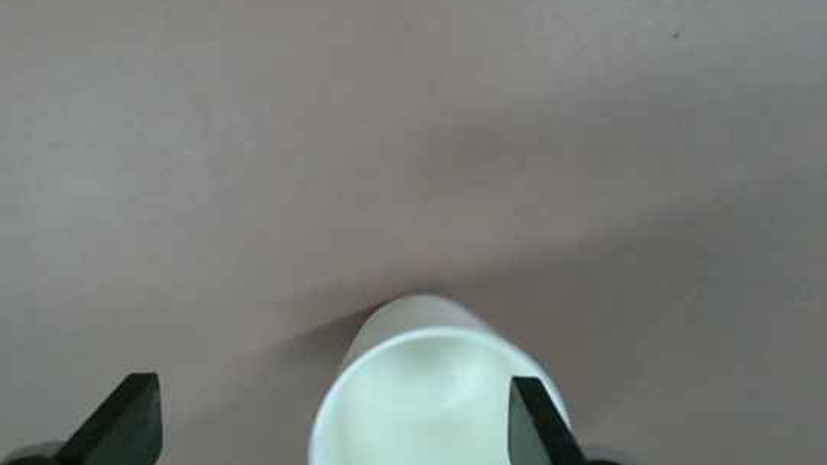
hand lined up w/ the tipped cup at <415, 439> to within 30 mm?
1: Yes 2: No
2
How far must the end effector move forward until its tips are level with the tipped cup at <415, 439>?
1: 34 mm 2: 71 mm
2
